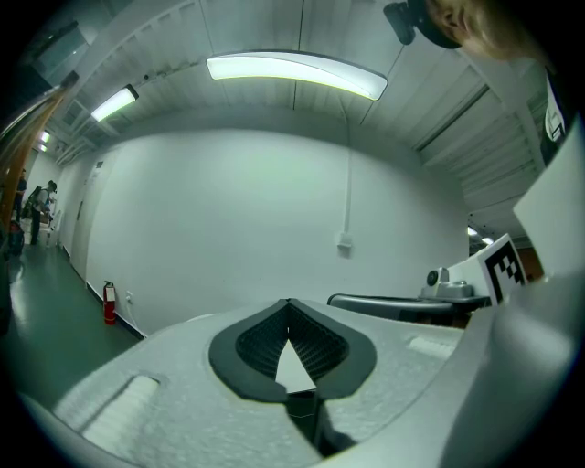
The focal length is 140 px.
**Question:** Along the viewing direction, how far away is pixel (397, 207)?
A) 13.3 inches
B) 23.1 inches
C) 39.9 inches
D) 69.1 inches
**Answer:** C) 39.9 inches

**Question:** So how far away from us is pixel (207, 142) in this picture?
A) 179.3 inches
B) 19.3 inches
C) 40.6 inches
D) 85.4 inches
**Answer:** C) 40.6 inches

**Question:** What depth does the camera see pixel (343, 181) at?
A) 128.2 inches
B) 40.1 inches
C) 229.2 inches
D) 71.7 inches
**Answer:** B) 40.1 inches

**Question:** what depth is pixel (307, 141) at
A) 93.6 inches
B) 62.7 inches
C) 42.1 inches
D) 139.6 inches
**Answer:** C) 42.1 inches

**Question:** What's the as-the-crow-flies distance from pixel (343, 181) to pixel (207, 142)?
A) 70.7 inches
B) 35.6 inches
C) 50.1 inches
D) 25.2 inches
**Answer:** C) 50.1 inches

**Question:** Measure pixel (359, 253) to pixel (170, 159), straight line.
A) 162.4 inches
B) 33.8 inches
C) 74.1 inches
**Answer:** C) 74.1 inches

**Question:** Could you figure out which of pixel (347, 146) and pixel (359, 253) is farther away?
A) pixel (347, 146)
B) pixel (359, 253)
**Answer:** A) pixel (347, 146)

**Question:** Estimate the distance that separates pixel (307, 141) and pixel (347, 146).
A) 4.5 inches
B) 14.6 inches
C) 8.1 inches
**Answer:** B) 14.6 inches

